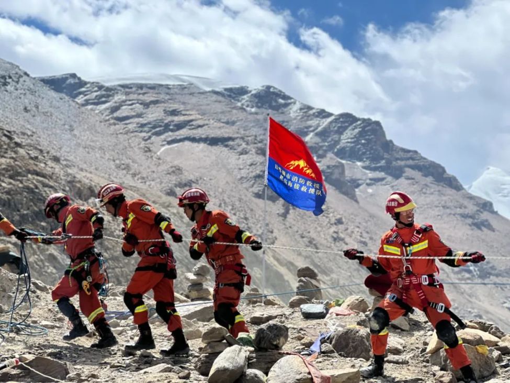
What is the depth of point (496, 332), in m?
8.594
